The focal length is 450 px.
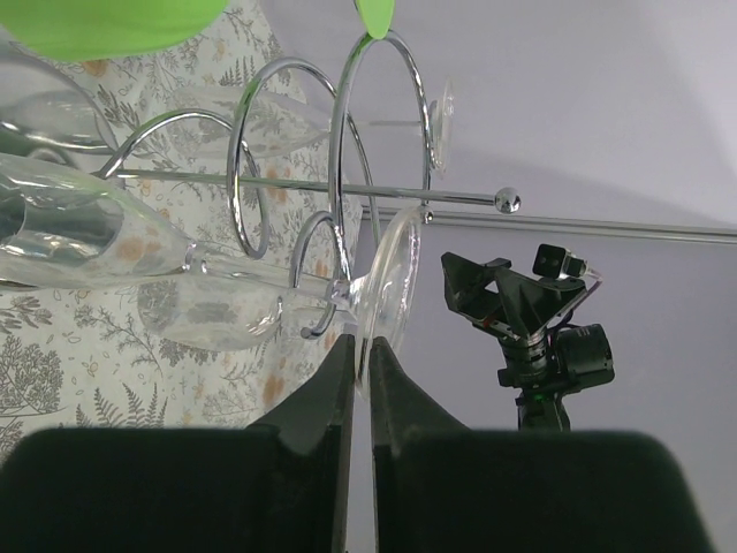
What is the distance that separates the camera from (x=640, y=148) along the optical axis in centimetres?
74.7

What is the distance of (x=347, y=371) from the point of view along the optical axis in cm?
10.6

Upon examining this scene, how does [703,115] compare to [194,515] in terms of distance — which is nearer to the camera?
[194,515]

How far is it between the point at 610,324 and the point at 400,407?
1.07 m

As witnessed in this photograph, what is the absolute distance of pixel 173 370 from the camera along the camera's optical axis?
1.515 ft

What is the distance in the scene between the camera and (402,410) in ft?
0.27

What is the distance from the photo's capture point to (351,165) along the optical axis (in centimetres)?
95.4

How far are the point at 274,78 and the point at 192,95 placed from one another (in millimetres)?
198

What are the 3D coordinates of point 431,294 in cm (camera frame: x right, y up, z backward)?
(15.0, -3.0, -112.4)

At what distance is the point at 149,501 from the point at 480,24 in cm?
64.3

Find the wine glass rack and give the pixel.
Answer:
(346, 190)

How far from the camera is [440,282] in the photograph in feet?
3.69

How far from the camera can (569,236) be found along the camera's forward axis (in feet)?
3.55

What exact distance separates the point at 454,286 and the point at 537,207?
23.73 inches

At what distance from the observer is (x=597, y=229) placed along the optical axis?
1.06 metres

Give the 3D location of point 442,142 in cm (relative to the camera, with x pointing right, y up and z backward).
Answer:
(5.1, 9.9, -31.8)

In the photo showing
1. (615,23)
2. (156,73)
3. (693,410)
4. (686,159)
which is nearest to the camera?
(156,73)

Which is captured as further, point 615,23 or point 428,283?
point 428,283
